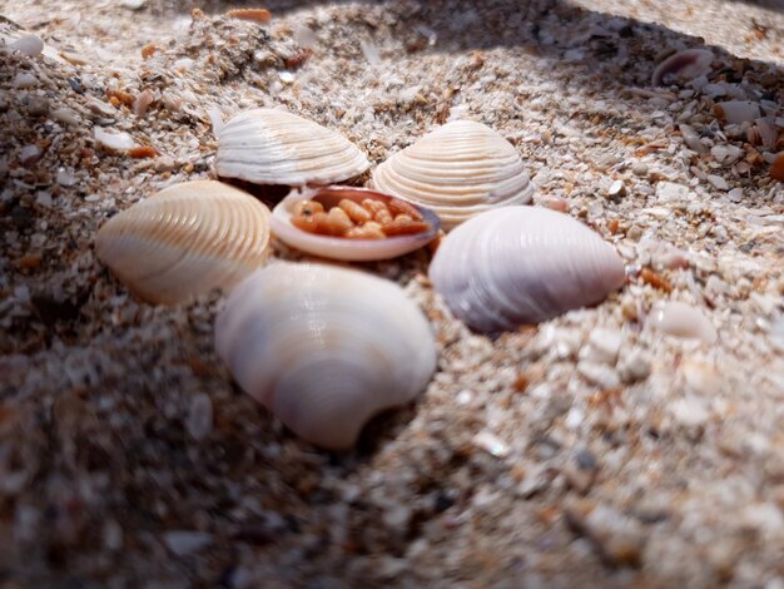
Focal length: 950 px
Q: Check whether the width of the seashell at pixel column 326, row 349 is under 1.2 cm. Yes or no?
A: No.
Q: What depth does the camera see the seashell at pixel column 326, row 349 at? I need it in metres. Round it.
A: 0.11 m.
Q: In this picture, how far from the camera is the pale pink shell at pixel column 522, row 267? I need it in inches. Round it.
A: 5 in.
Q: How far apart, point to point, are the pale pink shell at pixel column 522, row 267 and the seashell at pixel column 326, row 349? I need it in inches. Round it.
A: 1 in.
